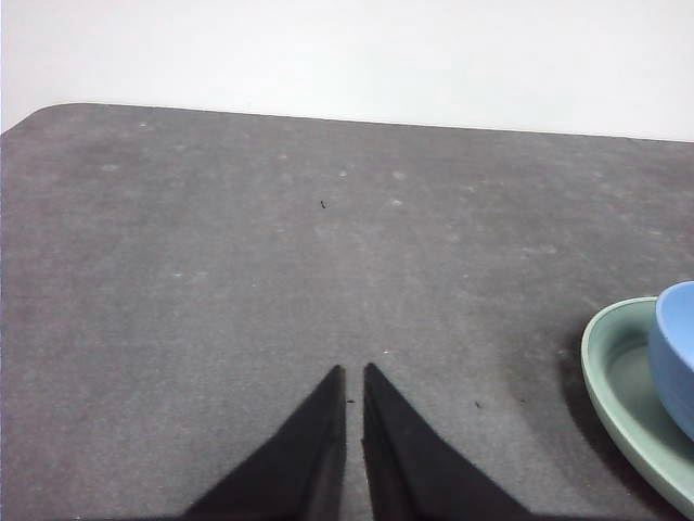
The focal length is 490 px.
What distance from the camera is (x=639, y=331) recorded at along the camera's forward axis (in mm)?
336

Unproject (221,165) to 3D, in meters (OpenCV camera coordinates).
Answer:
(-0.142, -0.102, 0.526)

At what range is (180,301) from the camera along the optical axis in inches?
12.97

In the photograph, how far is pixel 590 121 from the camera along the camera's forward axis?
76.1 cm

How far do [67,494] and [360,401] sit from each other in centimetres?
14.2

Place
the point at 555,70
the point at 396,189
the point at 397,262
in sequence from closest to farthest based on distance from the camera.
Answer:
the point at 397,262 → the point at 396,189 → the point at 555,70

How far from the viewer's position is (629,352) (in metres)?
0.332

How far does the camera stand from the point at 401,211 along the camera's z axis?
48.0 centimetres

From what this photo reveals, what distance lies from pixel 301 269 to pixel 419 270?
0.093m

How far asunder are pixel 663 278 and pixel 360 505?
0.342m

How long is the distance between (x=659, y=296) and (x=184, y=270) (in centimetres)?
30.7

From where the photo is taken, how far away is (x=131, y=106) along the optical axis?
659mm

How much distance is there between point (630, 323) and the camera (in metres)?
0.333

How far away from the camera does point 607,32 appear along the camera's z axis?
2.255ft

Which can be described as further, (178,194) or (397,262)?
(178,194)

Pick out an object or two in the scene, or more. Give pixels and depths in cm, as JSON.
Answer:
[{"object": "blue bowl", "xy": [677, 353], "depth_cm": 24.0}]

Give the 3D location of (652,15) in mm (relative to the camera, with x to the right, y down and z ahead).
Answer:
(411, -340, 681)

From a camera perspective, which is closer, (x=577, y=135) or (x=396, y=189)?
(x=396, y=189)
